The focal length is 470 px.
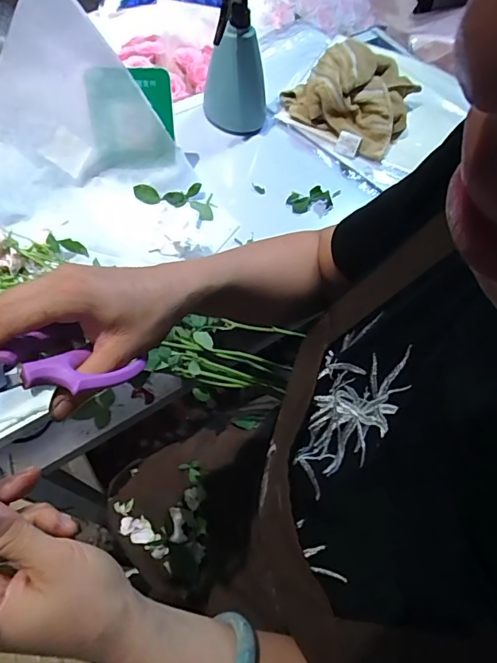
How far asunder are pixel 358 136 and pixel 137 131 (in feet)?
1.132

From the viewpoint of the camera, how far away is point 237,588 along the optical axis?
0.514 metres

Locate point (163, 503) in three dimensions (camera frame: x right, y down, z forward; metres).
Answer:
(-0.110, 0.223, 0.604)

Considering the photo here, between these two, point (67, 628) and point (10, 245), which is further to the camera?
point (10, 245)

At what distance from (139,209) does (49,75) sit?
20.2 centimetres

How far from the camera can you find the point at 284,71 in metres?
0.866

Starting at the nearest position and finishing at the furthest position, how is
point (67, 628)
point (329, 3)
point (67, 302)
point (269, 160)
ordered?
point (67, 628) → point (67, 302) → point (269, 160) → point (329, 3)

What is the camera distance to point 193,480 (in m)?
0.591

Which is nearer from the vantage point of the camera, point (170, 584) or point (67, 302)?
point (67, 302)

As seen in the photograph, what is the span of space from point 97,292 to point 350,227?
0.743 ft

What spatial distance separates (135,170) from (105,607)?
58.1 centimetres

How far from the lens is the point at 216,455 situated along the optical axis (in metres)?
0.601

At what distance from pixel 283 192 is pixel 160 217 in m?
0.200

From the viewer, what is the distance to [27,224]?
0.654 m

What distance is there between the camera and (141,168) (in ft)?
2.220

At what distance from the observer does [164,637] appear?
0.263 meters

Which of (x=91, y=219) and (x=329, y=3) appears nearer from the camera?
(x=91, y=219)

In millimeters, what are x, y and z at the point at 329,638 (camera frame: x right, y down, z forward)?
(42, 161, 245)

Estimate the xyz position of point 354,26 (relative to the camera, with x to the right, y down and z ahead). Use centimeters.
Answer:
(26.7, -76.9, 117.8)

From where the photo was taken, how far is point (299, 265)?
418 millimetres

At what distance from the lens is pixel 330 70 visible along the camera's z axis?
0.724 metres

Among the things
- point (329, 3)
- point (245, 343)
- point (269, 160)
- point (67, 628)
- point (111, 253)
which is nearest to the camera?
point (67, 628)

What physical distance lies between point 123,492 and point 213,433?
0.146 m
